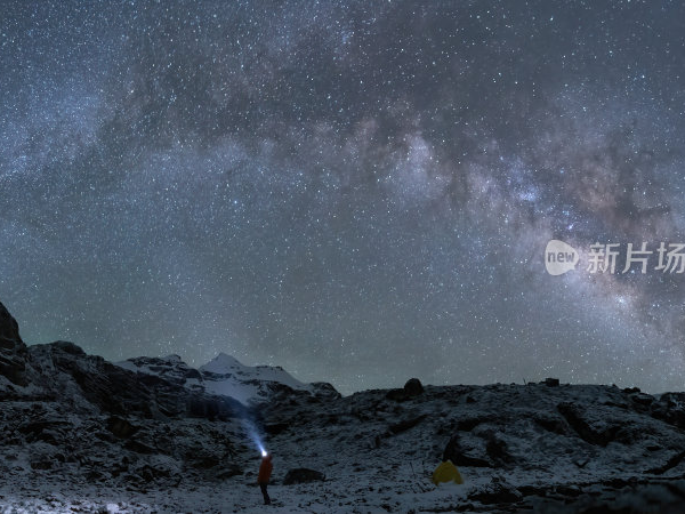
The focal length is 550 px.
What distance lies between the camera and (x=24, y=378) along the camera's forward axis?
1917 inches

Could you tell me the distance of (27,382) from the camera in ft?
160

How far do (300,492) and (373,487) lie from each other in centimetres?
319

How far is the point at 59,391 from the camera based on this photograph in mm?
54102

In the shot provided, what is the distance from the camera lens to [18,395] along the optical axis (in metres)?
44.3

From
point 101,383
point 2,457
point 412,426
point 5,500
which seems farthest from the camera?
point 101,383

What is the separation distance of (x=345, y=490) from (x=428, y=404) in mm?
23543

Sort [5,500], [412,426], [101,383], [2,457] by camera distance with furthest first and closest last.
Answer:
[101,383]
[412,426]
[2,457]
[5,500]

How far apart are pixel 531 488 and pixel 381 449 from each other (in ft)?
50.5

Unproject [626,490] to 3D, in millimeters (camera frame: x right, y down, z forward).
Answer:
(11480, 9445, 22210)

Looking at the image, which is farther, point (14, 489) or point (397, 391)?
point (397, 391)

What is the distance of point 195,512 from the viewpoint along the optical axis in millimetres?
19537

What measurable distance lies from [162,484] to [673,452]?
90.8 feet

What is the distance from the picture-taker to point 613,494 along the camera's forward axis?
21.2 metres

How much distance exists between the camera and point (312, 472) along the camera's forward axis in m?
28.5

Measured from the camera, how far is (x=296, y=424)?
171ft

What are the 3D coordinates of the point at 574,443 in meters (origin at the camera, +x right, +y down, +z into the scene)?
(13.82, 11.10, 32.65)

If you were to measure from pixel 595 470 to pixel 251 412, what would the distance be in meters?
45.6

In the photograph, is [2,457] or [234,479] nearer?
[2,457]

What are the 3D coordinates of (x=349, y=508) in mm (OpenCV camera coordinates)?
(256, 8577, 18688)

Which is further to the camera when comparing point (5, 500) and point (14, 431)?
point (14, 431)

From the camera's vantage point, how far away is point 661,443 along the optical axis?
32.2 m

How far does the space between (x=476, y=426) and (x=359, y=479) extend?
1110cm
